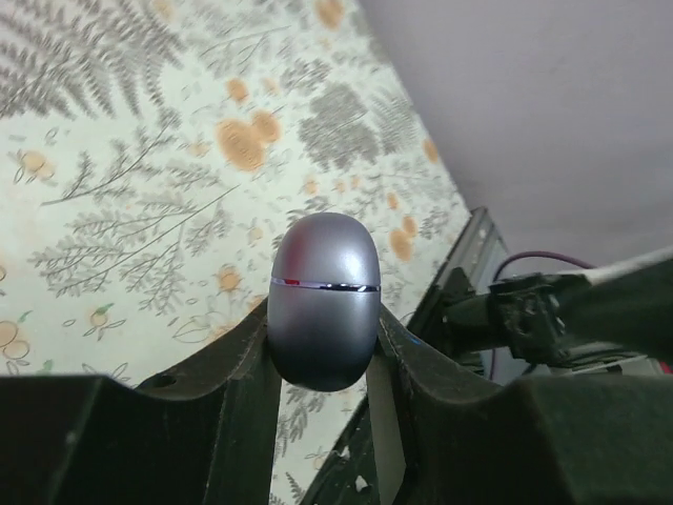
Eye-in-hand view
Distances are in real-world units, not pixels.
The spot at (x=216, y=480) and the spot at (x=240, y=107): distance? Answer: ~335 millimetres
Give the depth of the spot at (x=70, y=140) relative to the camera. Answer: ~242 millimetres
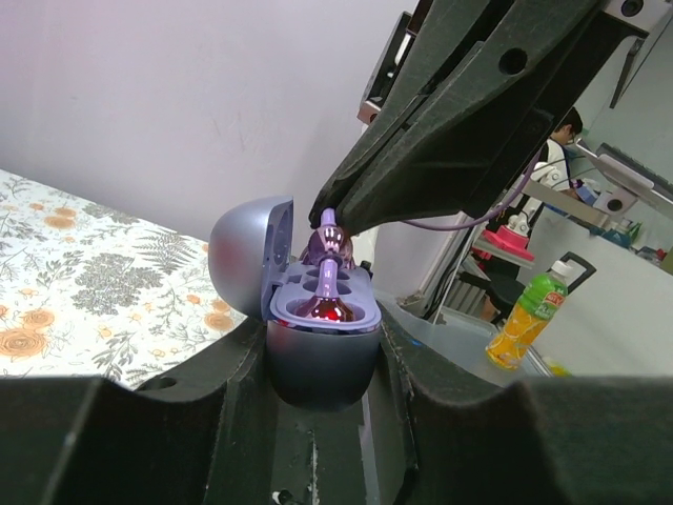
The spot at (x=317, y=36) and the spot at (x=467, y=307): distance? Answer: ~813 millimetres
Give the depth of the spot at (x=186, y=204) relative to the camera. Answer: ~775 millimetres
